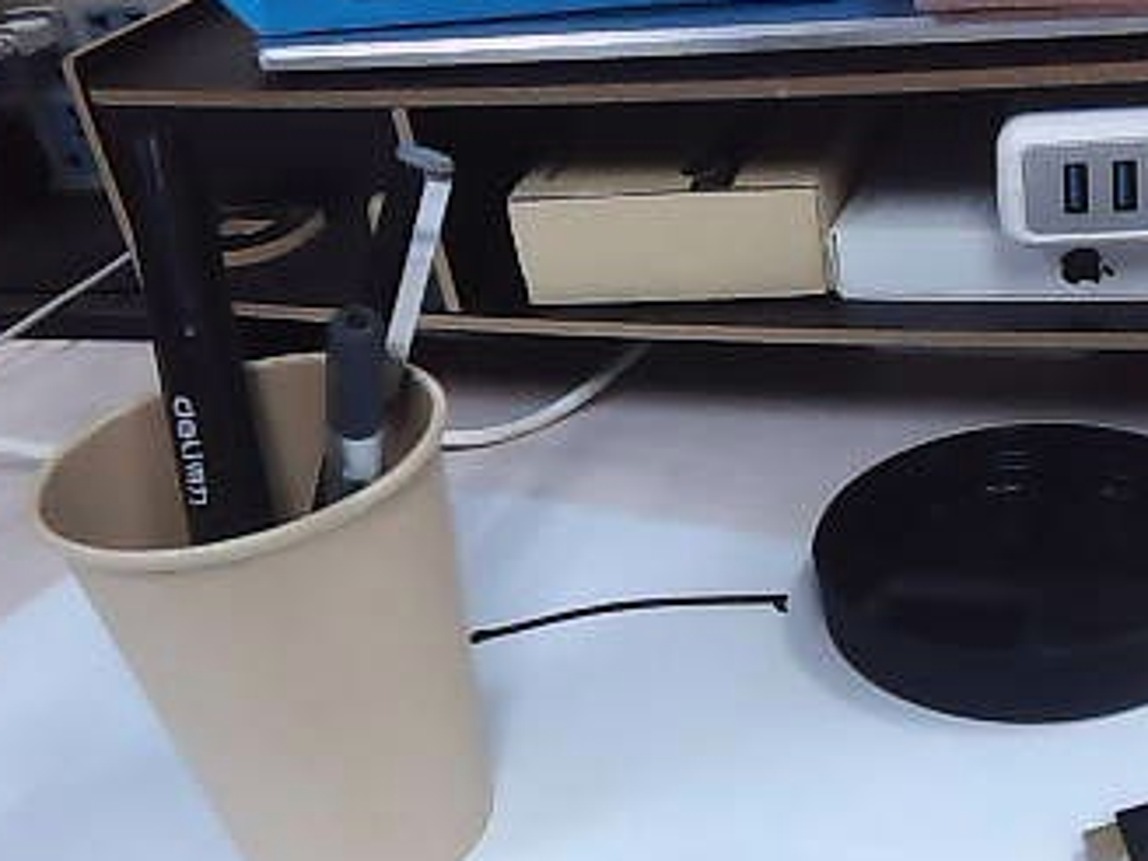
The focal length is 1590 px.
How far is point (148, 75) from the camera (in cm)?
46.1
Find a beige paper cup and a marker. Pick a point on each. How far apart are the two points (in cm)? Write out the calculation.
Beige paper cup: at (295, 649), depth: about 27.9 cm
Marker: at (176, 239), depth: about 29.2 cm
Offset in the image plane: about 7.9 cm
Depth offset = 29.2 - 27.9 = 1.3 cm
Straight-line distance = sqrt(offset in the image plane^2 + depth offset^2) = sqrt(7.9^2 + 1.3^2) = 8.0 cm
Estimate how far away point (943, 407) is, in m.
0.460
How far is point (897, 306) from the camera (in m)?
0.422
